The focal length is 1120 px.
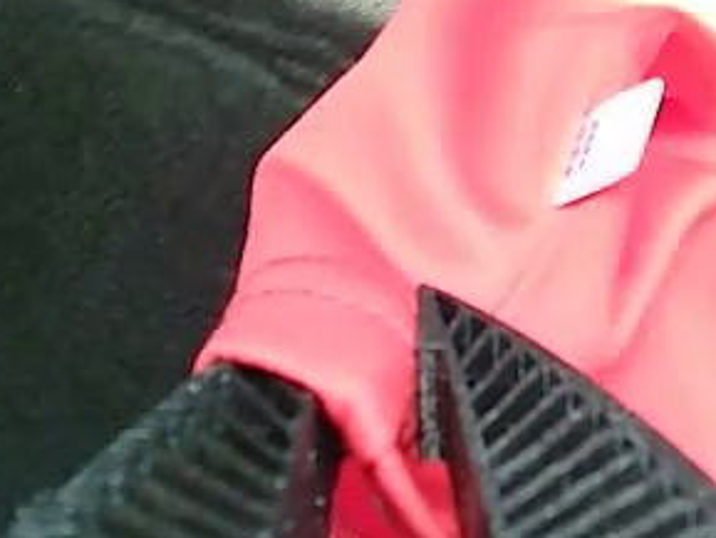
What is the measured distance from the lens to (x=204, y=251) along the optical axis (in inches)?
10.44

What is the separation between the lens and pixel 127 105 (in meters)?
0.269

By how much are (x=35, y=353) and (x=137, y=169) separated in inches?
1.95

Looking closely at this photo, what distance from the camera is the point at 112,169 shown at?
0.888 feet

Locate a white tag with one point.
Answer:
(608,142)

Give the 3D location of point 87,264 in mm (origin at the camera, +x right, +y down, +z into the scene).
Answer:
(-62, -2, 274)

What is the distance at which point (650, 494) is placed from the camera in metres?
0.099

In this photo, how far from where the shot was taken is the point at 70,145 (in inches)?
10.76

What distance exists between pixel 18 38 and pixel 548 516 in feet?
0.709

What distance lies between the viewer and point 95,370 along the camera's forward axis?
275mm

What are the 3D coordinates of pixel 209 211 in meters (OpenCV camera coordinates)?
(-0.034, -0.013, 0.264)

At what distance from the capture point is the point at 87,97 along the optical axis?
27.1cm

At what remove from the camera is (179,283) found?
0.268 metres
